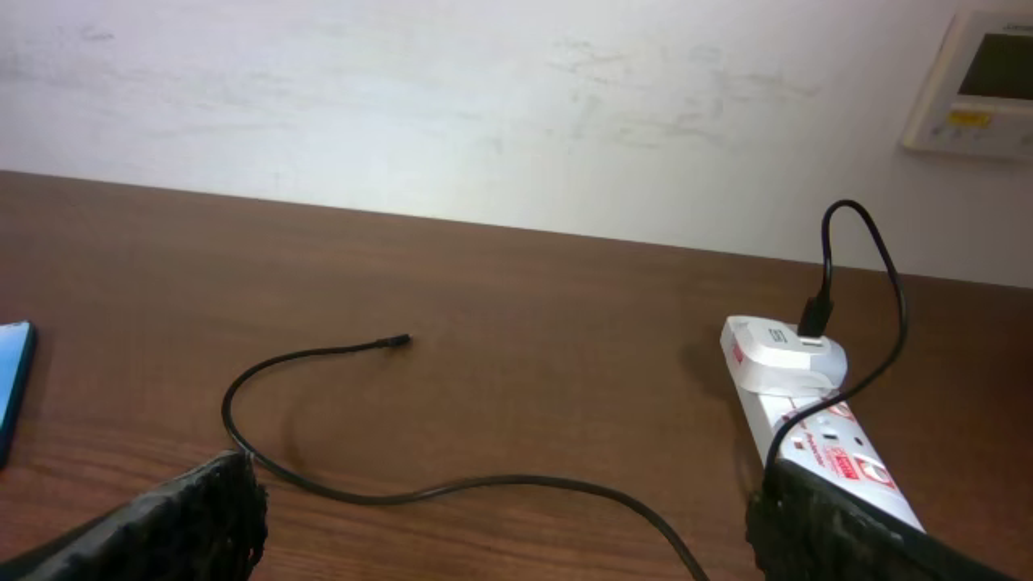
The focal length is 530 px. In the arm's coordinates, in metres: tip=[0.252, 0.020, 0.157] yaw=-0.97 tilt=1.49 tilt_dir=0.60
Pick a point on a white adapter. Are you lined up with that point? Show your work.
White adapter: at (783, 365)
Spot straight below the gripper: below the picture
Offset right in the picture ≈ 0.180 m
Offset up in the picture ≈ 0.206 m
Picture right, in the arm's axes = (cos(yaw), sin(yaw)) = (cos(-0.97), sin(-0.97)) = (0.565, -0.825)
Picture up, in the arm's axes = (-sin(yaw), cos(yaw)) = (0.825, 0.565)
Move = offset right · picture right + offset up · picture up = 0.180 · (0.565, -0.825) + 0.206 · (0.825, 0.565) = (0.272, -0.032) m
Goal = tip + move = (0.252, 0.020) + (0.272, -0.032) = (0.524, -0.012) m
Length of the move = √(0.272² + (-0.032)²) = 0.274 m
Lined up (within 0.02 m)? 0.274 ≥ 0.02, so no
